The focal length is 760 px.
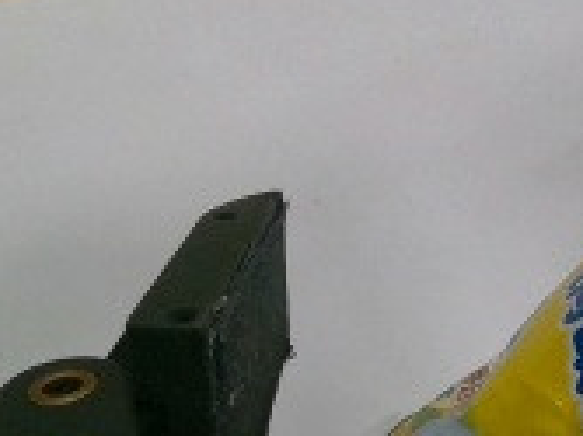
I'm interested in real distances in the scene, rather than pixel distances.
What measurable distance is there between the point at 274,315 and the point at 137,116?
0.696 feet

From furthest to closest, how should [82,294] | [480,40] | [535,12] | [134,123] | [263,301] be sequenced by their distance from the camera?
[535,12], [480,40], [134,123], [82,294], [263,301]

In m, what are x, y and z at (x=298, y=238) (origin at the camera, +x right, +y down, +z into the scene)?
(0.003, 0.008, 0.289)

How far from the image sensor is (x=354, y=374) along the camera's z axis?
26.4 centimetres

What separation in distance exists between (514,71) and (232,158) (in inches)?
6.66

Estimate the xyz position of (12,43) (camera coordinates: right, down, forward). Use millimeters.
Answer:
(-103, -65, 301)

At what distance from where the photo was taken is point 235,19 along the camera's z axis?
344mm

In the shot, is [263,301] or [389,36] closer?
[263,301]

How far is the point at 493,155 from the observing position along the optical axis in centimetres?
34.5

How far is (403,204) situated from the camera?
313mm

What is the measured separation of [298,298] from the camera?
27.5 centimetres

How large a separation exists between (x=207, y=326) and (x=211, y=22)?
0.282m

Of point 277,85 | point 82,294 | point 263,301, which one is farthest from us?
point 277,85

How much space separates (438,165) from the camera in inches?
13.06

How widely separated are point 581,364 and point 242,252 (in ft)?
0.307

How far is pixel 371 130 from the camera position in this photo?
1.087ft

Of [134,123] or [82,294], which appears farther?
[134,123]

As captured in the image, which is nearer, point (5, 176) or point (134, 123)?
point (5, 176)

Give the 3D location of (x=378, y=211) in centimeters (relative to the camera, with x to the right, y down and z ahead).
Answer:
(3.6, -0.3, 30.8)

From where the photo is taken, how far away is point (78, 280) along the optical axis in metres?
0.256

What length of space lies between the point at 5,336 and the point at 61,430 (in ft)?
0.603

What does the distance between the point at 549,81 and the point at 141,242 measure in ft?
0.772

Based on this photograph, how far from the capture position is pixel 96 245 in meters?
0.265
